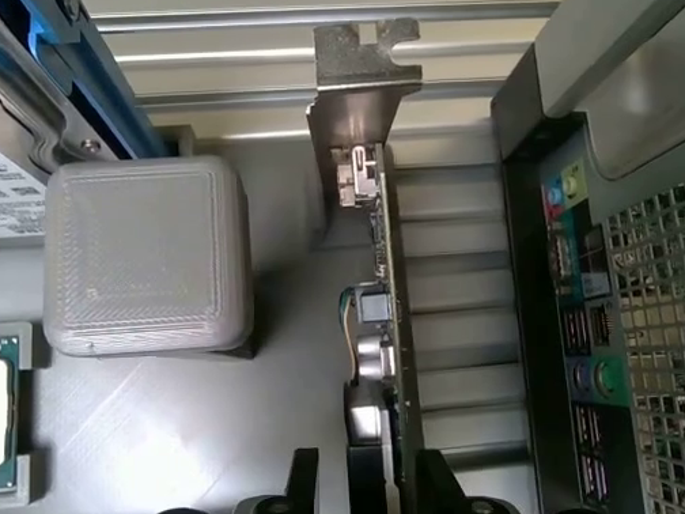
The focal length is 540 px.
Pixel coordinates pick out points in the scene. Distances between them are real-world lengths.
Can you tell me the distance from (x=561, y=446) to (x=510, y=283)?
0.218ft

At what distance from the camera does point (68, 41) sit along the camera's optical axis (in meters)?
0.099

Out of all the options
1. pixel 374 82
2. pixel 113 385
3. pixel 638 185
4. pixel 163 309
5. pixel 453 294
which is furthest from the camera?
pixel 453 294

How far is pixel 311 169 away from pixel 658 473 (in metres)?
0.164

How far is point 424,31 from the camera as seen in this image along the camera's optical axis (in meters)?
0.252

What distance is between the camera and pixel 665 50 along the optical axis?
168mm

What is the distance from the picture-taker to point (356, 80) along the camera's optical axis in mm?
95

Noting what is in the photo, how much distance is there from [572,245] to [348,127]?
0.384 ft

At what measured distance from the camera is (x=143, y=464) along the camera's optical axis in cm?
19.8

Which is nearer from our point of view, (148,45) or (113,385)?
(113,385)

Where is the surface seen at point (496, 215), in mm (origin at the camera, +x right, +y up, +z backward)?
(66, 18, -233)

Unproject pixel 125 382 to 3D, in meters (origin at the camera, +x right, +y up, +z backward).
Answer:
(-0.084, -0.049, -0.203)

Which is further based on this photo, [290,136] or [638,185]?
[290,136]

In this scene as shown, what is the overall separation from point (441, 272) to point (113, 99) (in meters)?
0.146

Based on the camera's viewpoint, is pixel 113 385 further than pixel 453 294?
No

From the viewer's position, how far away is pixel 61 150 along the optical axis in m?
0.126

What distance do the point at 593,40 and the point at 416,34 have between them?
0.088 metres

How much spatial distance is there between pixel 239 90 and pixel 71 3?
0.140 meters

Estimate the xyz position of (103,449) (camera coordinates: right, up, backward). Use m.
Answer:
(-0.090, -0.073, -0.198)

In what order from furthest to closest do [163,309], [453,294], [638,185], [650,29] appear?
1. [453,294]
2. [638,185]
3. [650,29]
4. [163,309]

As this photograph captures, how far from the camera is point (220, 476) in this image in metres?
0.200

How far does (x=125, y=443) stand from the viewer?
0.199 meters

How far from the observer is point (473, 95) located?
245mm
